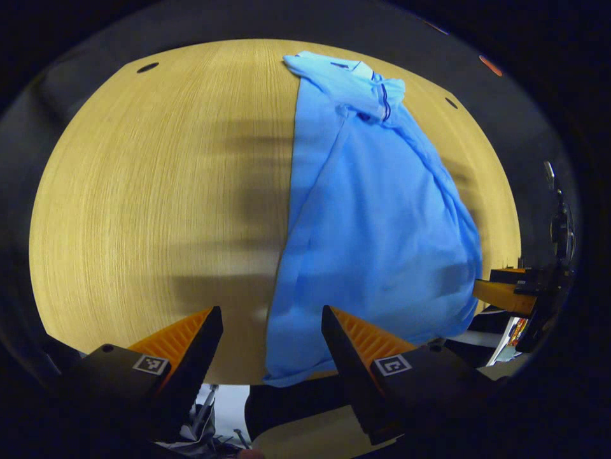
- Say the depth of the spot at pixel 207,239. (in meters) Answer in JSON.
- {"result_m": 0.20}
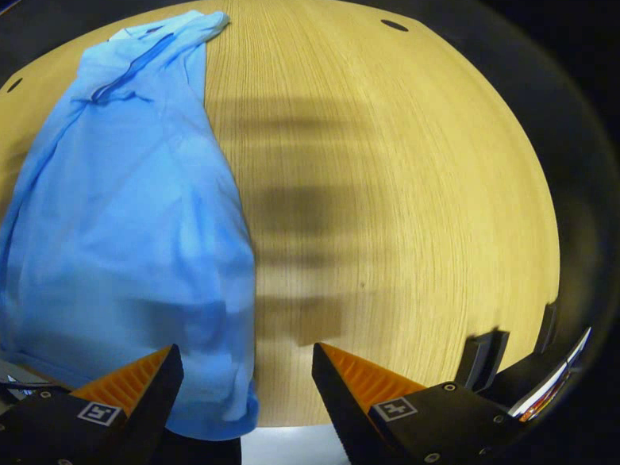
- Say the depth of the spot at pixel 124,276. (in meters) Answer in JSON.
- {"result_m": 0.14}
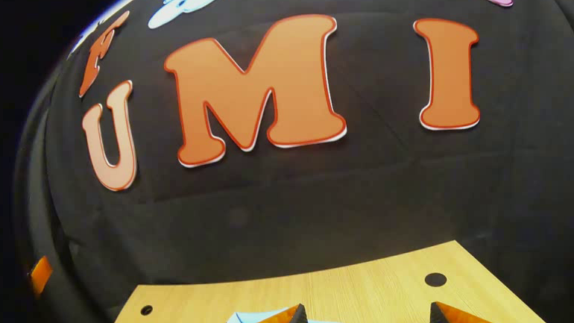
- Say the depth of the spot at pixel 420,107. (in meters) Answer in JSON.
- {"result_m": 0.43}
